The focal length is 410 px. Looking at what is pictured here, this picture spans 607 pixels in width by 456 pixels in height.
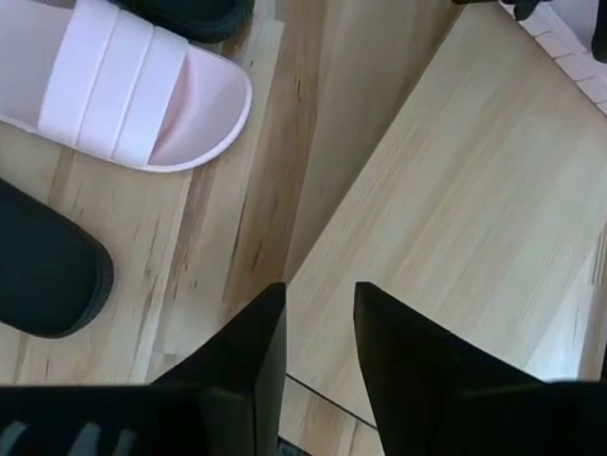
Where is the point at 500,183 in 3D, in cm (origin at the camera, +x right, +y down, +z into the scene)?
(15.2, -3.5, 32.4)

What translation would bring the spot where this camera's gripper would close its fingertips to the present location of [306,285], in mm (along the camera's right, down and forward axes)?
(-4, 22, 183)

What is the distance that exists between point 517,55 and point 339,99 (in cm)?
14.2

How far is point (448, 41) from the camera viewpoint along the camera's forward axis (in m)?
0.314

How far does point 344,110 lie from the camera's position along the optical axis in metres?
0.344

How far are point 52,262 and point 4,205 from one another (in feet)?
0.161

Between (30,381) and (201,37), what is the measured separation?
0.285 meters

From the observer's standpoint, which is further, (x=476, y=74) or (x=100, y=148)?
(x=476, y=74)

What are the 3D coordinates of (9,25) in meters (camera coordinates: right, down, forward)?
(-0.198, -0.136, 0.265)

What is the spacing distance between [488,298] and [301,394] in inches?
6.58

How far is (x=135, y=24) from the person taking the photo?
0.258 metres

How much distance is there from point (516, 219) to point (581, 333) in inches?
5.84

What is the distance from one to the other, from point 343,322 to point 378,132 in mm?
162

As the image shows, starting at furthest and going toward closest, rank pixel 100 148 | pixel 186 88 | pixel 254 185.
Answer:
pixel 254 185, pixel 186 88, pixel 100 148

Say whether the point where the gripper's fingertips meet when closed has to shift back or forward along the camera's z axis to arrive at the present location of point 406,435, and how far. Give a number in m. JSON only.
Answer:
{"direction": "back", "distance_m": 0.036}

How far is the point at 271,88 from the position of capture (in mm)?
332

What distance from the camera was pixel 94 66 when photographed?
248 mm

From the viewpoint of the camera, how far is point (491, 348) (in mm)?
321

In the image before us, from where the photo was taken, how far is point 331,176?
341 mm

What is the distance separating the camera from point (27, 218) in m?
0.267

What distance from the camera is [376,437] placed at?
35.1 cm

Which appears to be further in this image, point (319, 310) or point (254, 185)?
point (254, 185)

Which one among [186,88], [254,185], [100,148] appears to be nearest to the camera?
[100,148]

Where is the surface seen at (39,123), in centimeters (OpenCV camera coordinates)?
(-16.5, -6.5, 24.7)

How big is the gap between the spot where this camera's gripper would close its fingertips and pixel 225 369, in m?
0.051

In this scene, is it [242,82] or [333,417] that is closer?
[242,82]

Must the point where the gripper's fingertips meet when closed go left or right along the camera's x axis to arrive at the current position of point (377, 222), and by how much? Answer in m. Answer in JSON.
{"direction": "right", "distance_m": 0.048}
